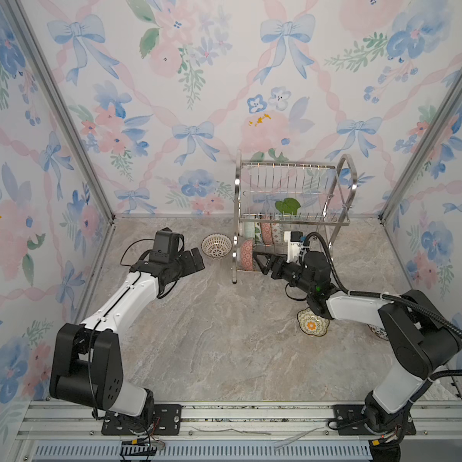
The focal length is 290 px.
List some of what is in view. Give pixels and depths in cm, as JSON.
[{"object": "pale green grid bowl", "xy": [249, 226], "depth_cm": 101.7}, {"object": "aluminium base rail", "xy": [277, 426], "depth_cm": 75.1}, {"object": "green leaf-shaped dish", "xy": [290, 206], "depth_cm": 87.4}]
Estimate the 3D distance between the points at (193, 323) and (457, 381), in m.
0.822
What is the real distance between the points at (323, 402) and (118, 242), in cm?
90.6
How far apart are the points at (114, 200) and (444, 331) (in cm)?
115.6
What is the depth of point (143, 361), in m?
0.850
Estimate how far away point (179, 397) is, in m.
0.791
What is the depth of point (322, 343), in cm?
89.2
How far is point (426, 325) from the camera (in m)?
0.535
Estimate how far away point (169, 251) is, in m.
0.698
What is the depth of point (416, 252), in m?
1.070
